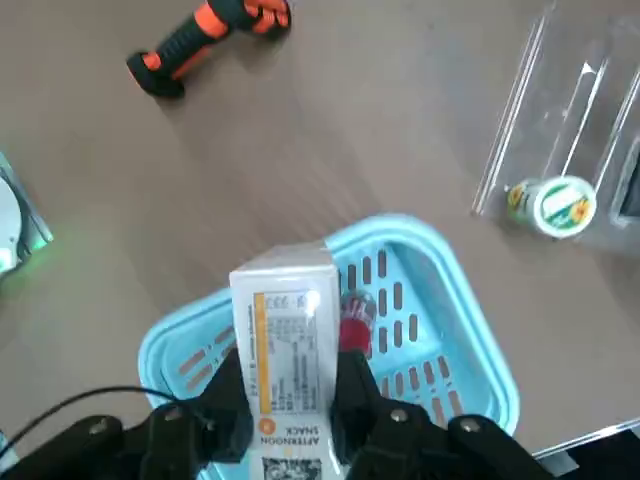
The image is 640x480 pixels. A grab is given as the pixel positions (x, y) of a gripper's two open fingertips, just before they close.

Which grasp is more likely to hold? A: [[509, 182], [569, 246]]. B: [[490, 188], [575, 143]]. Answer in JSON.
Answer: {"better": "A", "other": "slips"}

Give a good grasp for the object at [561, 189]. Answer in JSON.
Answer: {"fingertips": [[542, 243], [559, 167]]}

